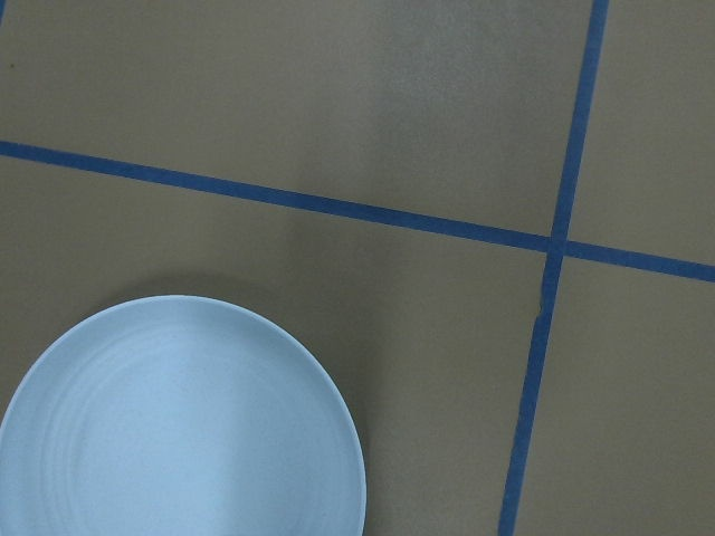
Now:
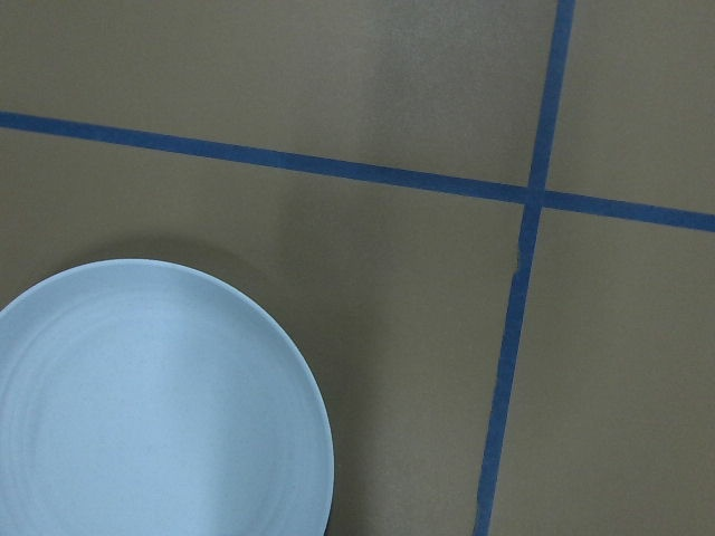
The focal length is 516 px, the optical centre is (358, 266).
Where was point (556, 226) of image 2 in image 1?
[578, 274]
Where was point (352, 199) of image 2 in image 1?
[386, 243]
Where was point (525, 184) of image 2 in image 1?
[548, 234]
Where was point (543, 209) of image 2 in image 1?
[564, 258]
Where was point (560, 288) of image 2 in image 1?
[579, 332]
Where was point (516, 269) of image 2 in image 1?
[539, 313]
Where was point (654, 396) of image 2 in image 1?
[666, 437]
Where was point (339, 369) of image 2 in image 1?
[369, 402]
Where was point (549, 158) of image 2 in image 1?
[571, 210]
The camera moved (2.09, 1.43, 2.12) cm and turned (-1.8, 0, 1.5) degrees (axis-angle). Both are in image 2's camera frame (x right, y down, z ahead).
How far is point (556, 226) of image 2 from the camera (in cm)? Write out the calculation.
Same point in image 1: (578, 274)
Lens distortion: small
Corrected for the turn = (578, 274) rotated by (1.8, 0, -1.5) degrees = (578, 252)
Shift in y = 252 - 226 = 26 px
Pixels from centre = 252 - 266 = -14 px
Depth = (focal length × move down - pixels from centre × move ahead) / shift = (516 × 1.43 - (-14) × 2.12) / 26 = (737.88 - (-29.68)) / 26 = 767.56 / 26 = 29.5 cm
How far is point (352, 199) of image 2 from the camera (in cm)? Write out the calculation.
Same point in image 1: (386, 243)
Lens distortion: small
Corrected for the turn = (386, 243) rotated by (1.8, 0, -1.5) degrees = (385, 226)
Shift in x = 385 - 352 = 33 px
Pixels from centre = 385 - 358 = 27 px
Depth = (focal length × move right - pixels from centre × move ahead) / shift = (516 × 2.09 - 27 × 2.12) / 33 = (1078.44 - 57.24) / 33 = 1021.2 / 33 = 30.9 cm
